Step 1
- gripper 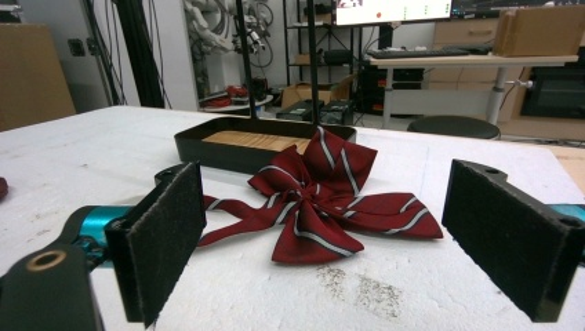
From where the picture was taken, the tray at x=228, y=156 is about 0.314 m away.
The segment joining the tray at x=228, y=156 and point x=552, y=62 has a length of 1.456 m.
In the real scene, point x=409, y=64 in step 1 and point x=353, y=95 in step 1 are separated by 1.530 m, point to point.
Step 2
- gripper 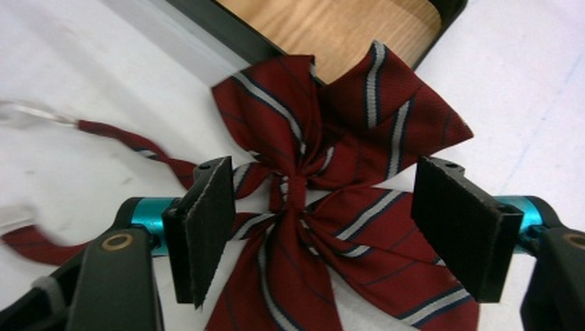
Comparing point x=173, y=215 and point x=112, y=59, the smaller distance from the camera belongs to point x=173, y=215.
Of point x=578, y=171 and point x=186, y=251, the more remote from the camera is point x=578, y=171.
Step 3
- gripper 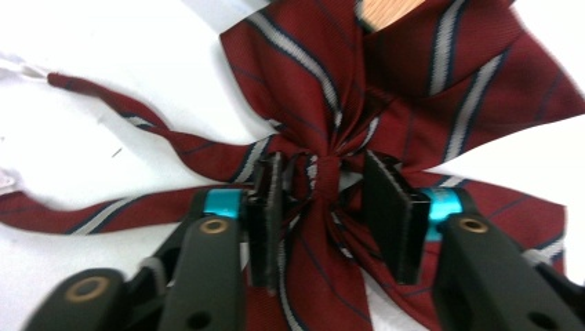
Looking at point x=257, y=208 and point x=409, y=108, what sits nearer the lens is point x=257, y=208.
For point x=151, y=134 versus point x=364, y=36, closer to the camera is point x=364, y=36.
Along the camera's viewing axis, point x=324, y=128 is 0.101 m out.
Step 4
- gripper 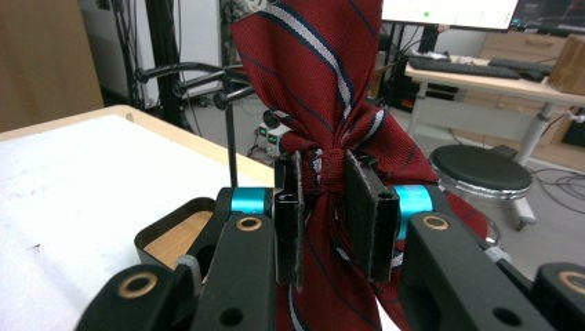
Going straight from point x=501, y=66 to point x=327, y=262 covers 1.633 m.
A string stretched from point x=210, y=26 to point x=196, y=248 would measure 2.487 m.
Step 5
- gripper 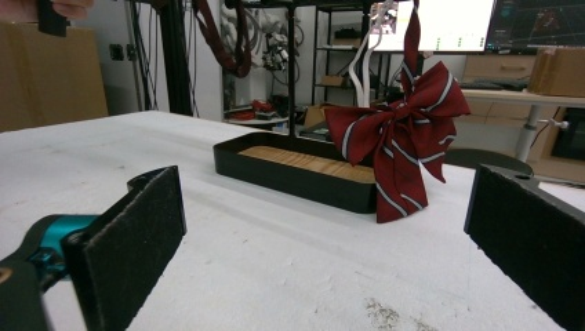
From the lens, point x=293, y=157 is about 0.376 m away.
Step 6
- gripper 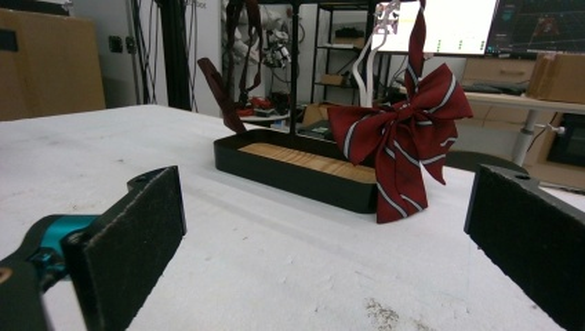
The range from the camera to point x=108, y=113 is 0.591 m.
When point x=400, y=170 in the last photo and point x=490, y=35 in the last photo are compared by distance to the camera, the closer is point x=400, y=170 in the last photo.
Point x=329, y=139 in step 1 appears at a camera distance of 0.270 m.
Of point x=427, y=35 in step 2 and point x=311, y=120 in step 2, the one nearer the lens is point x=311, y=120 in step 2.
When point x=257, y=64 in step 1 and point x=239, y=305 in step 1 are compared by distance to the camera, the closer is point x=239, y=305 in step 1.
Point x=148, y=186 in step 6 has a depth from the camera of 0.075 m.
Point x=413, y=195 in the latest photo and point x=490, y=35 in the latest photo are 1.614 m apart.
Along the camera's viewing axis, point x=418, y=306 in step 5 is 0.169 m out.
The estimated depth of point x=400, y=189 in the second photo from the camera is 0.151 m.
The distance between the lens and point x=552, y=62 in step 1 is 1.182 m.
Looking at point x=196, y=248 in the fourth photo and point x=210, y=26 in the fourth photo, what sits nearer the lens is point x=196, y=248 in the fourth photo.
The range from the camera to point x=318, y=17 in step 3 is 0.094 m.
